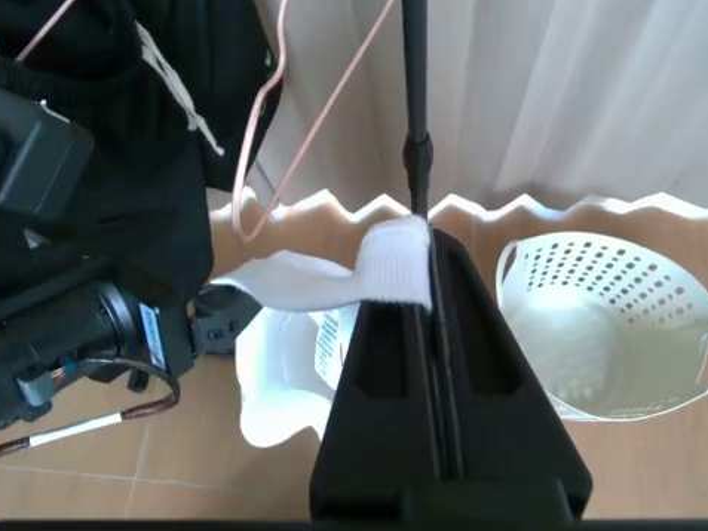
Q: depth from camera for the spot at pixel x=189, y=410
Options: 1.314 meters | 0.633 meters | 2.727 meters
A: 1.314 meters
Q: depth from camera for the spot at pixel x=664, y=149
Options: 1.081 meters | 0.500 meters
A: 1.081 meters
Q: depth from camera for the spot at pixel x=606, y=347
Options: 1.195 meters | 2.232 meters
A: 1.195 meters
Q: depth from camera for the spot at pixel x=351, y=190
Options: 0.150 meters | 0.313 meters | 0.655 meters | 1.371 meters
A: 1.371 meters
Q: depth from camera for the spot at pixel x=535, y=36
Options: 0.281 meters | 0.843 meters | 0.405 meters | 0.585 meters
A: 0.843 meters
